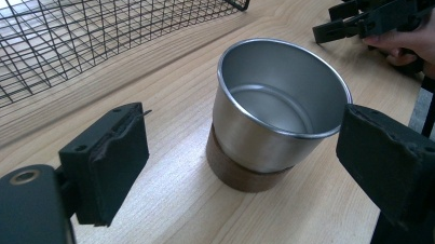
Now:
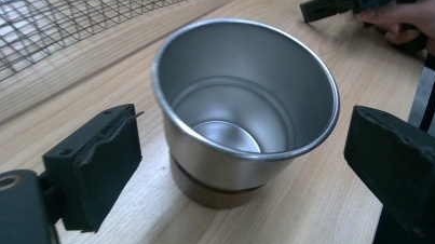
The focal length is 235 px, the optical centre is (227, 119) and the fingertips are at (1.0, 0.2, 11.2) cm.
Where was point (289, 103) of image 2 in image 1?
[309, 107]
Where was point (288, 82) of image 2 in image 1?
[310, 89]
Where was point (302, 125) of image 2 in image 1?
[321, 123]
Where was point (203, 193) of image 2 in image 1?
[239, 174]
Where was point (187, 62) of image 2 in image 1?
[233, 69]
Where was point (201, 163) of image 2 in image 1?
[245, 141]
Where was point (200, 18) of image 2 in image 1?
[227, 35]
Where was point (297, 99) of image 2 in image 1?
[316, 103]
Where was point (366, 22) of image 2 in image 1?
[370, 45]
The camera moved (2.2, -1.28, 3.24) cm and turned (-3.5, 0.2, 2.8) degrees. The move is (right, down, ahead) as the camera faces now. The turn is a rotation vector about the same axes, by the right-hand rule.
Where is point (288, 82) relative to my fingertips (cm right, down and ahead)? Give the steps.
Match in image 1: (310, 89)
Lens distortion: small
Without the rotation = (310, 89) rotated by (3.5, -0.2, -2.8) degrees = (308, 70)
Shift in x = 308 − 288 = 20 px
Pixels from centre = 308 − 227 = 81 px
Depth = (focal length × move right − pixels from centre × move ahead) / shift = (235 × 2.2 − 81 × 3.24) / 20 = (517 − 262.44) / 20 = 254.56 / 20 = 12.7 cm
Right of the camera = (x − centre x) × depth / focal length = (288 − 227) × 12.7 / 235 = 3.3 cm
Down from the camera = (y − centre y) × depth / focal length = (82 − 119) × 12.7 / 235 = -2.0 cm
Offset = (right, down, depth) − fingertips = (3.3, -2.0, 12.7) − (1.0, 0.2, 11.2) = (2.3, -2.2, 1.5) cm
Between the fingers? no
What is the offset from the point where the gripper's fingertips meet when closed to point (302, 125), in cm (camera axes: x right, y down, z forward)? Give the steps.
Match in image 1: (321, 123)
Lens distortion: small
Without the rotation = (321, 123) rotated by (3.5, -0.2, -2.8) degrees = (320, 104)
Shift in y = 104 − 125 = -21 px
Pixels from centre = 104 − 119 = -15 px
Depth = (focal length × move down − pixels from centre × move ahead) / shift = (235 × (-1.28) − (-15) × 3.24) / (-21) = (-300.8 − (-48.6)) / (-21) = -252.2 / (-21) = 12.0 cm
Right of the camera = (x − centre x) × depth / focal length = (302 − 227) × 12.0 / 235 = 3.8 cm
Down from the camera = (y − centre y) × depth / focal length = (125 − 119) × 12.0 / 235 = 0.3 cm
Offset = (right, down, depth) − fingertips = (3.8, 0.3, 12.0) − (1.0, 0.2, 11.2) = (2.8, 0.1, 0.8) cm
Between the fingers? maybe
